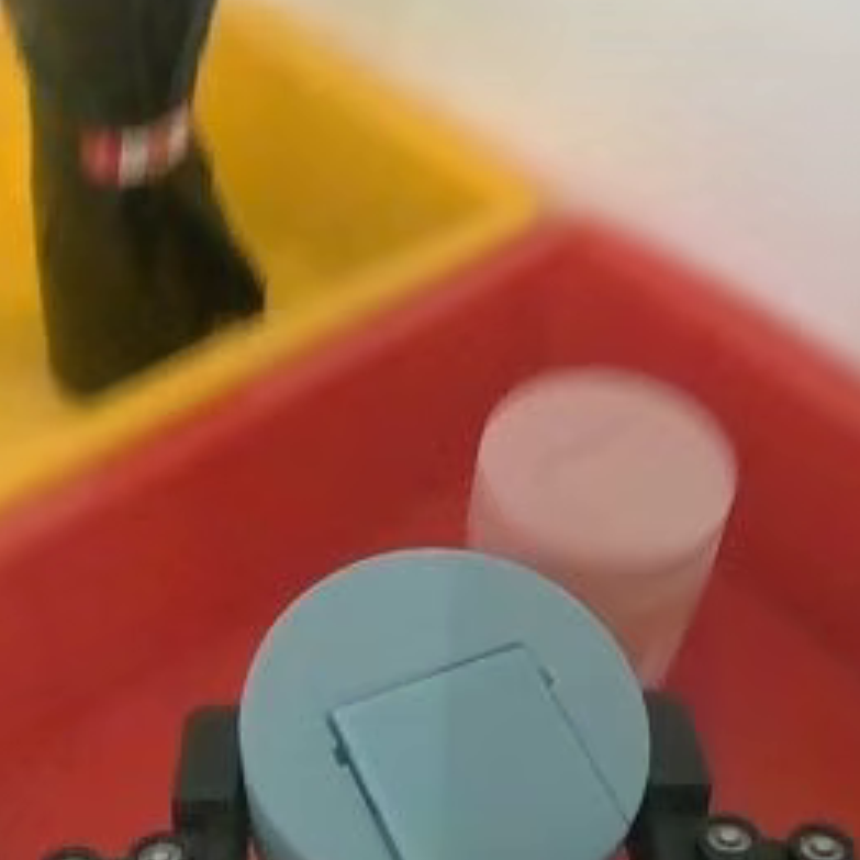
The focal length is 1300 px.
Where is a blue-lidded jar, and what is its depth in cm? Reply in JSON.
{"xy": [439, 746], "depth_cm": 15.5}
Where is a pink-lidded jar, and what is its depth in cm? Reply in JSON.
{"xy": [601, 502], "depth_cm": 23.9}
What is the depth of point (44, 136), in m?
0.299
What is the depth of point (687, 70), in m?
0.297
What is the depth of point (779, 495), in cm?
30.4
